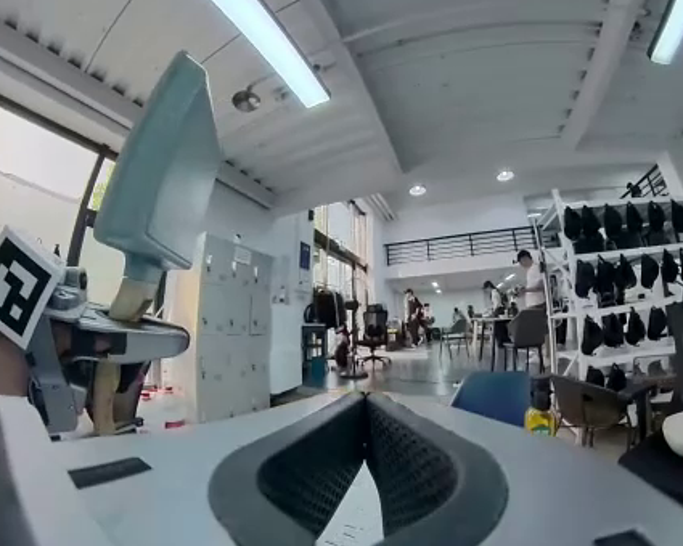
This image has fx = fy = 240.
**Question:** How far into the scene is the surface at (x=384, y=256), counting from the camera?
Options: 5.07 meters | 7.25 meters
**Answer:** 5.07 meters

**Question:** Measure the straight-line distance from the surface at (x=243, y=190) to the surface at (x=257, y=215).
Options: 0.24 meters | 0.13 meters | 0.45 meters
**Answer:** 0.45 meters

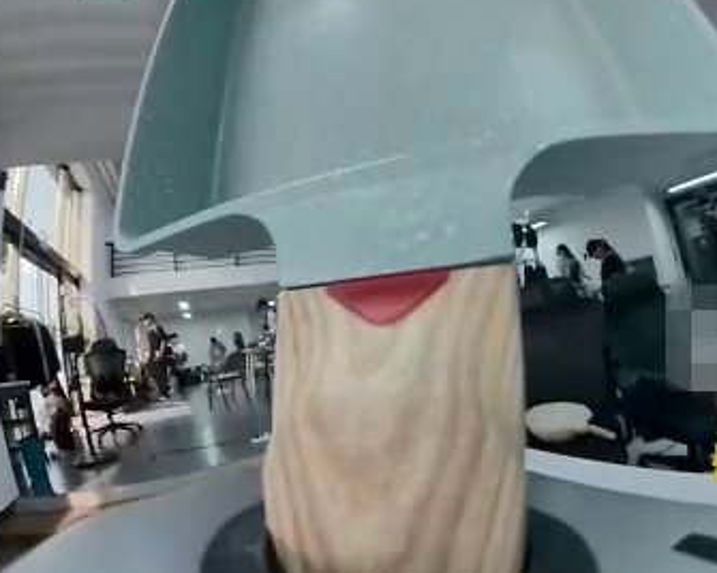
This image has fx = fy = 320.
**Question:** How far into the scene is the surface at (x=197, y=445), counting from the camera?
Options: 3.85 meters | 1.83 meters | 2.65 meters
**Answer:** 2.65 meters

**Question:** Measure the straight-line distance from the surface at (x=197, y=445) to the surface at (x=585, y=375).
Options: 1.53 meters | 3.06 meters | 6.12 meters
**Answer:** 3.06 meters

